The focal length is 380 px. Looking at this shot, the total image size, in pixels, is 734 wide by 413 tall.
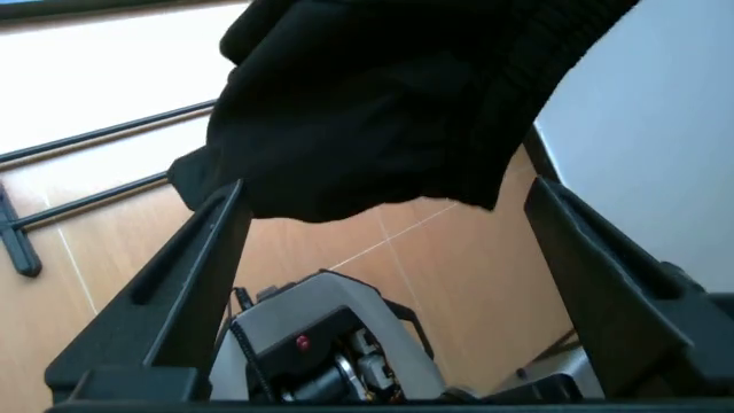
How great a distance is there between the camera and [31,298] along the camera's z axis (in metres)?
0.861

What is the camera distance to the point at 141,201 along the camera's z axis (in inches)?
39.34

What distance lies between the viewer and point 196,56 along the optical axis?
45.31 inches

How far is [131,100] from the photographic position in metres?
1.045

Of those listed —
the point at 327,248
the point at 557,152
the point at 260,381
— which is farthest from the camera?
the point at 557,152

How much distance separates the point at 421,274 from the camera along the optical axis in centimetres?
131.2

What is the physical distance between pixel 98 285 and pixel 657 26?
181.8cm

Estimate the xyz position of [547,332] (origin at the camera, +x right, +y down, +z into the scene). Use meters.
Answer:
(0.736, 0.506, 1.505)

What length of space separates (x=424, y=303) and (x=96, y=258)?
38.32 inches

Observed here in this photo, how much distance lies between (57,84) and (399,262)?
3.636ft

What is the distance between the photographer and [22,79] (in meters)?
0.949

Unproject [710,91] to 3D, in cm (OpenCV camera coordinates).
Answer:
(107.3, -36.1, 115.8)

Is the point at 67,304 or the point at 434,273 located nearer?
the point at 67,304

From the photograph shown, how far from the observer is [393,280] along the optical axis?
1.263m

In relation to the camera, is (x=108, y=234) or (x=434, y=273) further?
(x=434, y=273)

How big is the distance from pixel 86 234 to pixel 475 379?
4.175 feet

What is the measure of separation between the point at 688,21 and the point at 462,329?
1214 mm

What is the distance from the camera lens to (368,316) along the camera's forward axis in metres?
0.924

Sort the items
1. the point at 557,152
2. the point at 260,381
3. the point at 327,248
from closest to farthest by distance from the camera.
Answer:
1. the point at 260,381
2. the point at 327,248
3. the point at 557,152

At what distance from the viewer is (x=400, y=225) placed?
132.3cm

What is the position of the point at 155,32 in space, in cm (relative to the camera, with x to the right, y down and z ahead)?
(-63.3, -52.6, 111.5)

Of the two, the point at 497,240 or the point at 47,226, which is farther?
the point at 497,240

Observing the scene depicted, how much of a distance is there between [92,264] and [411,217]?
37.55 inches
